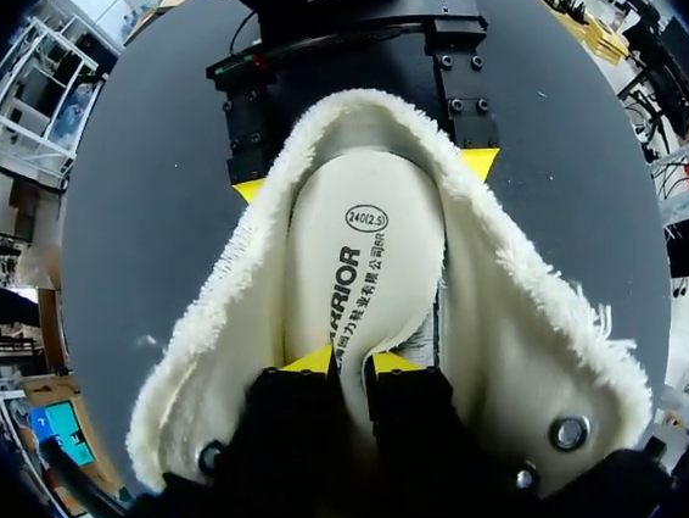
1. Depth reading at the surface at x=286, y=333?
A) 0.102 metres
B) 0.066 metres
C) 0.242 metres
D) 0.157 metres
A
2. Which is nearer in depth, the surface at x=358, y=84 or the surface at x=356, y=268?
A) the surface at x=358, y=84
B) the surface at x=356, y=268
B
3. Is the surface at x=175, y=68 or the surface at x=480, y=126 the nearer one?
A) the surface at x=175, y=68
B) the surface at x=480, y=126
B
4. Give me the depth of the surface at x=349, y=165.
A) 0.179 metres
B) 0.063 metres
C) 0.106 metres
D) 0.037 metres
C
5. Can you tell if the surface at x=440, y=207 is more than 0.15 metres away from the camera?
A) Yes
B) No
B
